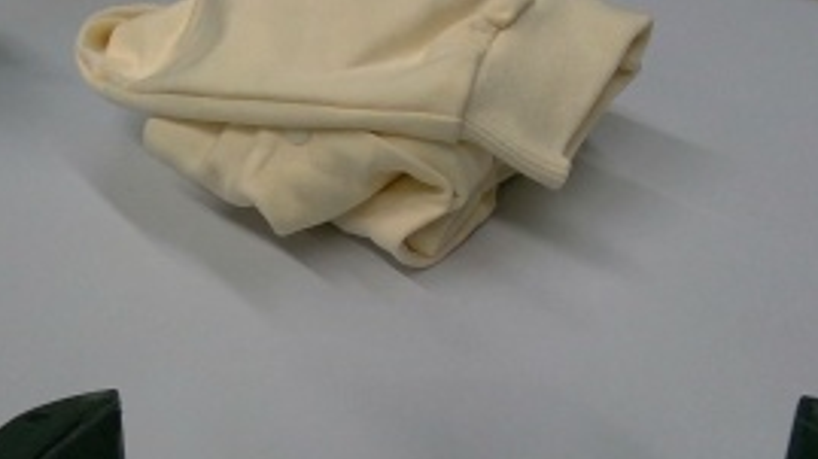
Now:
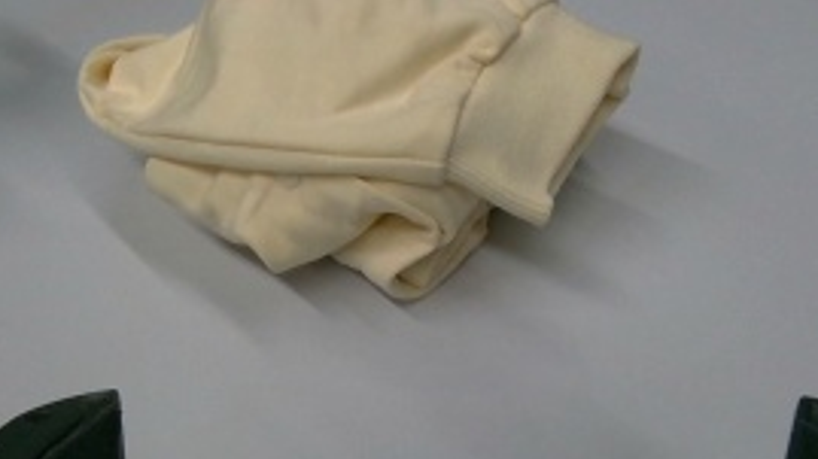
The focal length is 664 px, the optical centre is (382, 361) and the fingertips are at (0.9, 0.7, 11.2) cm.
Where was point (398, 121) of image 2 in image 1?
[414, 76]
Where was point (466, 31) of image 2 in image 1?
out of view
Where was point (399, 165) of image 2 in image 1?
[415, 119]
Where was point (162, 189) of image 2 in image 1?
[162, 151]
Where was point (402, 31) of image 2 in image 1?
out of view
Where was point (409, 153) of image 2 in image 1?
[424, 107]
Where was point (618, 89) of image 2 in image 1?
[631, 63]
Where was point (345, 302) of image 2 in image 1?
[350, 270]
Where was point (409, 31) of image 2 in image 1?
out of view
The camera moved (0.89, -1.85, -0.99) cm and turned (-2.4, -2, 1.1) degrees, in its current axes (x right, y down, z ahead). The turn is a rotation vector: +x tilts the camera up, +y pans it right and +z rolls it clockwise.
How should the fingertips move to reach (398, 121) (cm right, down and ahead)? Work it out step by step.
Same point in image 1: (414, 76)
Lens distortion: small
Corrected for the turn = (414, 76) rotated by (2.4, 2, -1.1) degrees = (432, 41)
Disparity in y = 41 - 121 = -80 px
Pixels from centre = 41 - 361 = -320 px
Depth = (focal length * move down - pixels from centre * move ahead) / disparity = (664 * (-1.85) - (-320) * (-0.99)) / (-80) = (-1228.4 - 316.8) / (-80) = -1545.2 / (-80) = 19.3 cm
Right of the camera = (x - centre x) * depth / focal length = (398 - 382) * 19.3 / 664 = 0.5 cm
Down from the camera = (y - centre y) * depth / focal length = (121 - 361) * 19.3 / 664 = -7.0 cm
From the fingertips = (right, down, depth) - fingertips = (0.5, -7.0, 19.3) - (0.9, 0.7, 11.2) = (-0.4, -7.7, 8.1) cm
Between the fingers? no
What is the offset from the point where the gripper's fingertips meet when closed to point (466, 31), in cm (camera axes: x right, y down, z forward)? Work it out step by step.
Same point in image 1: out of view, so can't triangulate
Depth ~ 20.7 cm
Right of the camera = (x - centre x) * depth / focal length = (466 - 382) * 20.7 / 664 = 2.6 cm
Down from the camera = (y - centre y) * depth / focal length = (31 - 361) * 20.7 / 664 = -10.3 cm
From the fingertips = (right, down, depth) - fingertips = (2.6, -10.3, 20.7) - (0.9, 0.7, 11.2) = (1.7, -11.0, 9.5) cm
Between the fingers? no
